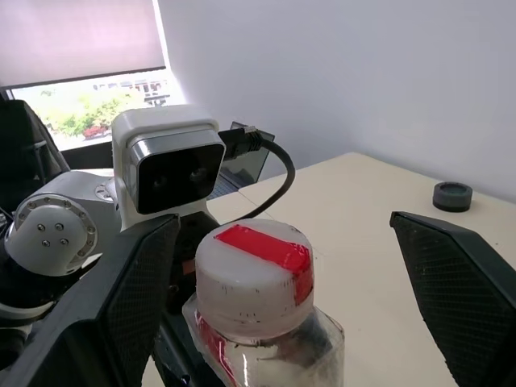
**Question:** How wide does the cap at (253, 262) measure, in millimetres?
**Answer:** 35mm.

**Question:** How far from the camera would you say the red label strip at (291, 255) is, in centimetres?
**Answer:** 9cm.

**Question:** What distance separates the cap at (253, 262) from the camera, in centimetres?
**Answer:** 9cm.

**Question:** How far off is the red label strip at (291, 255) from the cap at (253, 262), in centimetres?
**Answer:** 1cm.

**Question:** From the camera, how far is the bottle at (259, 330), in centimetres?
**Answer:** 9cm.

